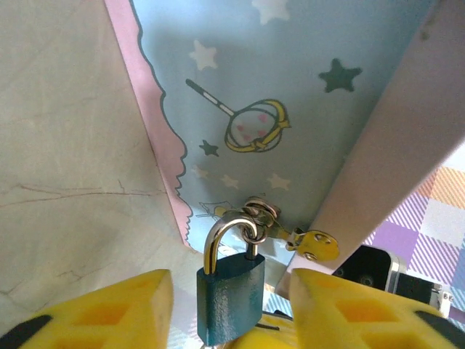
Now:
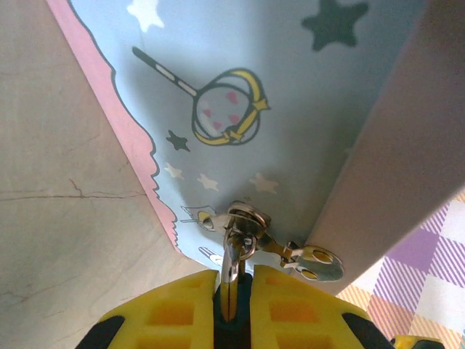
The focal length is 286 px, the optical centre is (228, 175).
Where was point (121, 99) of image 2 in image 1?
[164, 115]
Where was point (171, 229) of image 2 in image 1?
[184, 223]
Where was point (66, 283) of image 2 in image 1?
[106, 267]
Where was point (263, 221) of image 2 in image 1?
[274, 212]
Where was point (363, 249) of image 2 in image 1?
[353, 231]
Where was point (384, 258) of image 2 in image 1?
hidden
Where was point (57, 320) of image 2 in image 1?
hidden
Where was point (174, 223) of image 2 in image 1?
[189, 218]
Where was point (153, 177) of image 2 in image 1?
[178, 178]
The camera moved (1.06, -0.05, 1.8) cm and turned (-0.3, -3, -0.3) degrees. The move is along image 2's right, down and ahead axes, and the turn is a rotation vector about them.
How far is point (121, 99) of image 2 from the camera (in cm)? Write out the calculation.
Match in image 1: (164, 115)
Lens distortion: small
Without the rotation = (164, 115) rotated by (0.3, 3, 0.3) degrees = (180, 114)
Parallax in x = 180 − 121 = 59 px
Pixels from centre = 180 − 228 = -48 px
Depth = (focal length × move right − pixels from centre × move ahead) / parallax = (286 × 1.06 − (-48) × 1.8) / 59 = (303.16 − (-86.4)) / 59 = 389.56 / 59 = 6.6 cm
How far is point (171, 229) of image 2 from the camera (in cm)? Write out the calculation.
Match in image 1: (184, 223)
Lens distortion: small
Without the rotation = (184, 223) rotated by (0.3, 3, 0.3) degrees = (199, 221)
Parallax in x = 199 − 171 = 28 px
Pixels from centre = 199 − 228 = -29 px
Depth = (focal length × move right − pixels from centre × move ahead) / parallax = (286 × 1.06 − (-29) × 1.8) / 28 = (303.16 − (-52.2)) / 28 = 355.36 / 28 = 12.7 cm
